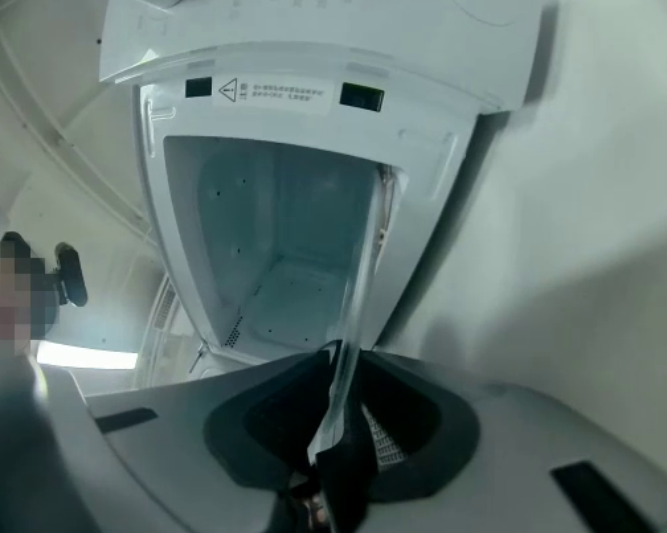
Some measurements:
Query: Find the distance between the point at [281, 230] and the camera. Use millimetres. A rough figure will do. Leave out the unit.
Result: 422
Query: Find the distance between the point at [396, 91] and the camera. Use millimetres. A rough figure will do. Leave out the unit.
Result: 78
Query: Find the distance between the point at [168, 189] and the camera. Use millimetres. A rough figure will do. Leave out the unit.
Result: 129
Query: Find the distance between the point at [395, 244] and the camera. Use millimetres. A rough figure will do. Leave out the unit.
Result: 134
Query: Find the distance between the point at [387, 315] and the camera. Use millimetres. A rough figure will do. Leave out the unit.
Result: 176
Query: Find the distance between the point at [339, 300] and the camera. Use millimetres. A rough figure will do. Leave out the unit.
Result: 400
